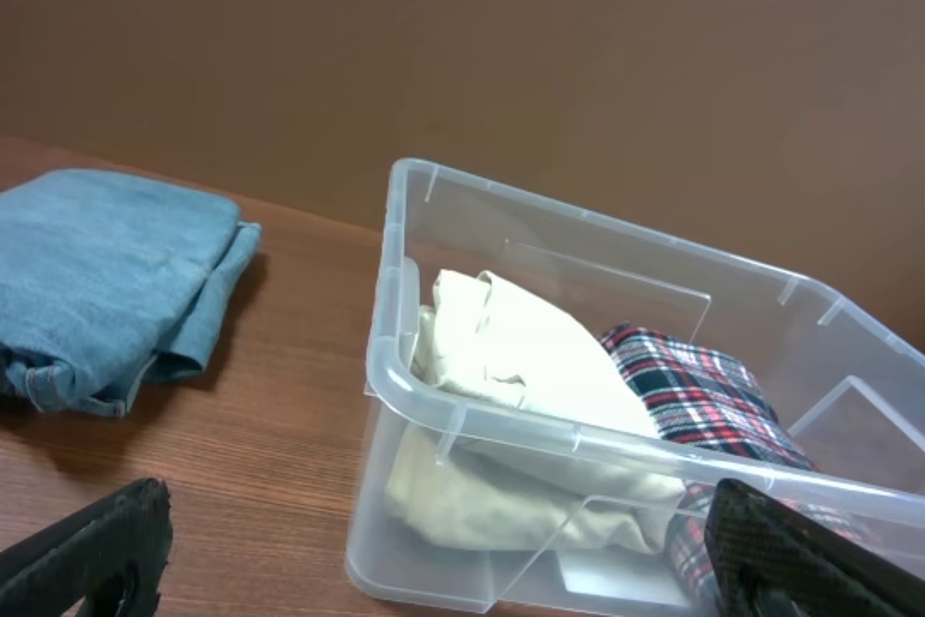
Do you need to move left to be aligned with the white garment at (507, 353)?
No.
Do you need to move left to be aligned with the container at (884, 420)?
No.
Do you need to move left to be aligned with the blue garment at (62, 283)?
Yes.
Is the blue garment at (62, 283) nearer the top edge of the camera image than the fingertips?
Yes.
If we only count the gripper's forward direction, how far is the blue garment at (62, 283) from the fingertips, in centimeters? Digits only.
21.1
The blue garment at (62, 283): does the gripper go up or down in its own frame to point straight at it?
down
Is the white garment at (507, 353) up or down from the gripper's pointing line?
down
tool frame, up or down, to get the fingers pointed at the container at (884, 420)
down
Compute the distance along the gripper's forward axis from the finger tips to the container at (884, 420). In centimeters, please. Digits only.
23.5
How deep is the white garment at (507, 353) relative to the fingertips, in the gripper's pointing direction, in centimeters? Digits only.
21.9
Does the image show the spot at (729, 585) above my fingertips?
No.
